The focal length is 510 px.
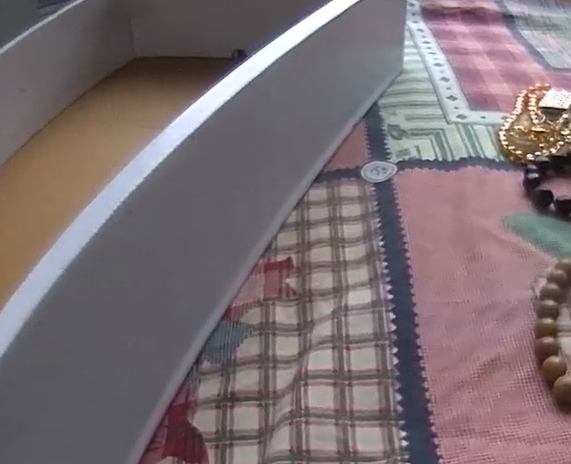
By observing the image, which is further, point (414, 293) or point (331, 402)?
point (414, 293)

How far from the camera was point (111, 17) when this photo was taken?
49.6 centimetres

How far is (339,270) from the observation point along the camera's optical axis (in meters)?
0.265

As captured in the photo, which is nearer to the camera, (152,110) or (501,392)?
(501,392)

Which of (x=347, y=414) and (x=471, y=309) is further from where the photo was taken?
(x=471, y=309)

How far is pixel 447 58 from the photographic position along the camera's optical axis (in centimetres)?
44.9

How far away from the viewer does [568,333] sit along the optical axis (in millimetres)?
215

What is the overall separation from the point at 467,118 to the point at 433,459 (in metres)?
0.270

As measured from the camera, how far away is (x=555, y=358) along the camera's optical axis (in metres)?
0.197

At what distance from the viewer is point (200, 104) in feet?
0.710

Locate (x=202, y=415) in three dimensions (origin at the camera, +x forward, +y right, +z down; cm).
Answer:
(21.4, -3.9, 7.8)

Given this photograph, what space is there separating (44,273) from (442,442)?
0.529ft

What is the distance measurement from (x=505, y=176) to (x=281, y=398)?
0.204 meters

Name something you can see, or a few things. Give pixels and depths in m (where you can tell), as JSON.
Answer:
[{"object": "long white box", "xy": [184, 230], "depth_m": 0.213}, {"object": "wooden bead bracelet", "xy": [561, 337]}]

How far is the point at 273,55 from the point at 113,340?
15.2 cm

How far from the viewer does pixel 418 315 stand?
235 mm

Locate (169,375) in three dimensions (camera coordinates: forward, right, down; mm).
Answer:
(222, -54, 62)

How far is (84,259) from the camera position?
16.2 cm
